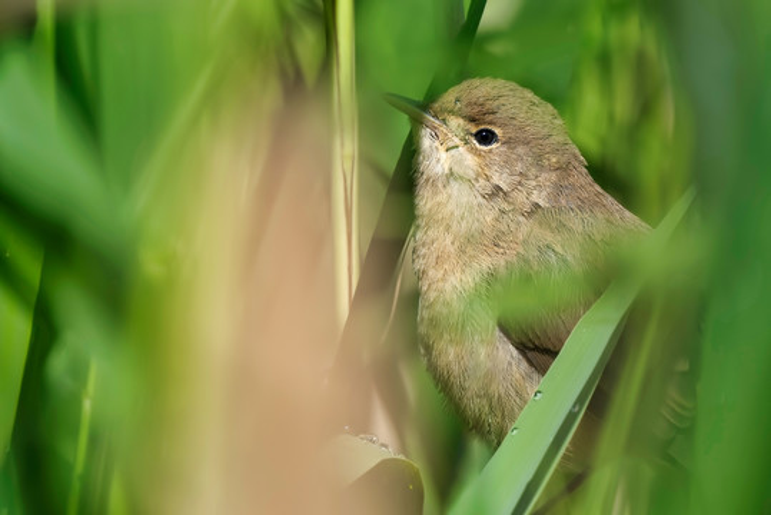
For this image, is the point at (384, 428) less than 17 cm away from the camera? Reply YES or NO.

NO

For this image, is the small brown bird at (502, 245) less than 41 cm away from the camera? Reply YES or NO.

YES

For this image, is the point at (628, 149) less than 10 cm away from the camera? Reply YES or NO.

NO

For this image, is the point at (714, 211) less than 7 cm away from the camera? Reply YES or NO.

NO

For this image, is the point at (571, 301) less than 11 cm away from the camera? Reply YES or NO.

NO

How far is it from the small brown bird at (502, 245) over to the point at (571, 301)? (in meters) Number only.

0.037

